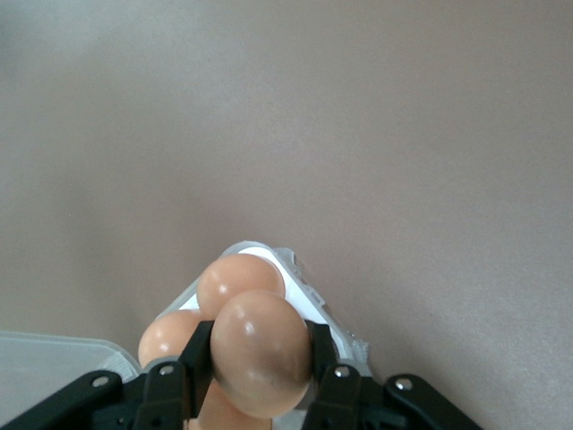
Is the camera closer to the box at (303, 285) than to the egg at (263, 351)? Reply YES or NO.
NO
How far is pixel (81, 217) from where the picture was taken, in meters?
Roughly 0.320 m.
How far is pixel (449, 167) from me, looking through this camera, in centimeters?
That's 20.6 cm.
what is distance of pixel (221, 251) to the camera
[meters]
0.247 m from the camera.
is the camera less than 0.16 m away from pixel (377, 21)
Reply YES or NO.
NO
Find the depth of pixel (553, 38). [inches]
Somewhere near 8.2 in.
